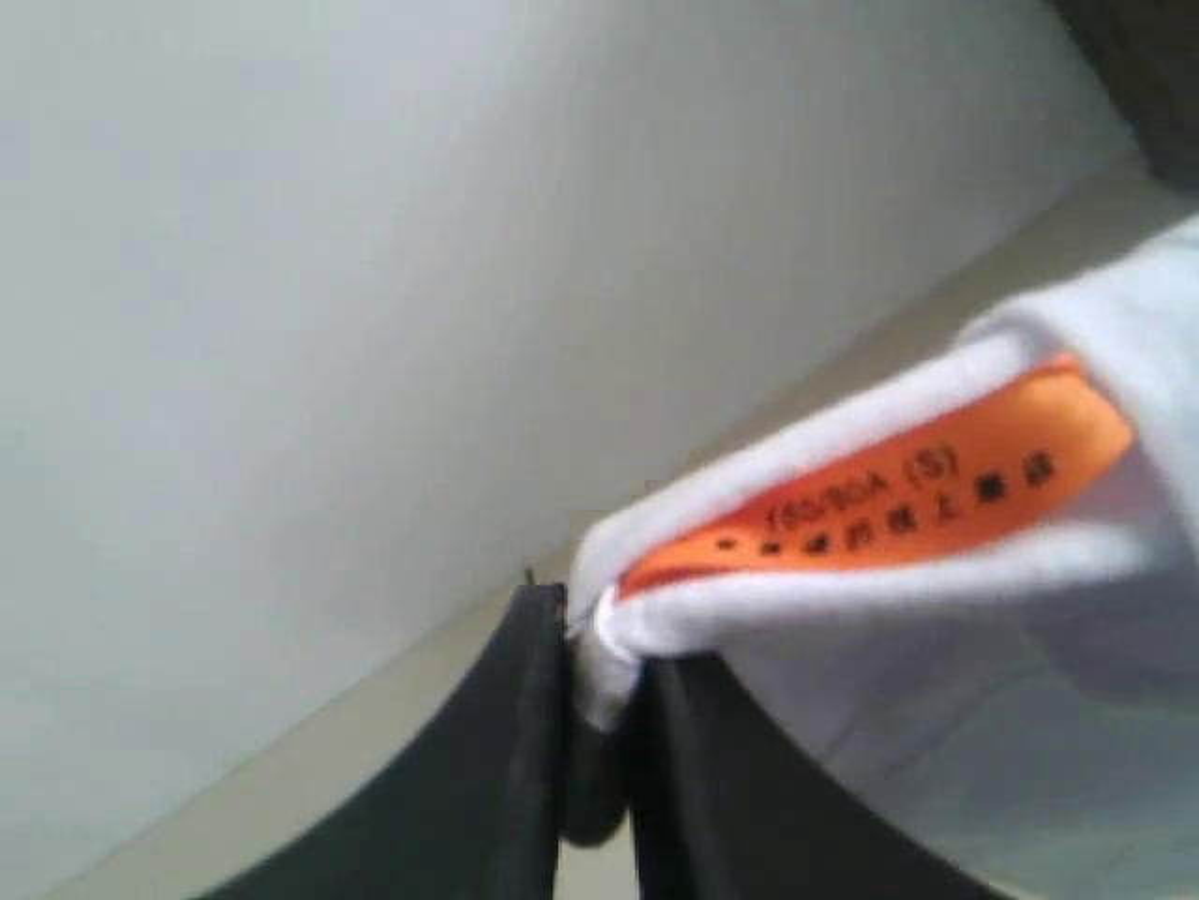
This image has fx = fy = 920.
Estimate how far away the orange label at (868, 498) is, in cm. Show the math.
True size ≈ 1.3 cm
Endpoints: (849, 455), (900, 566)
Size in pixels = √((900 − 849)² + (566 − 455)²) = 122 px
Depth = focal length × true size / size in pixels = 920 × 1.3 / 122 = 9.8 cm
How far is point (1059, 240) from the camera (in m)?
0.587
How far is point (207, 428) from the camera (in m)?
0.623
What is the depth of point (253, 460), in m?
0.645
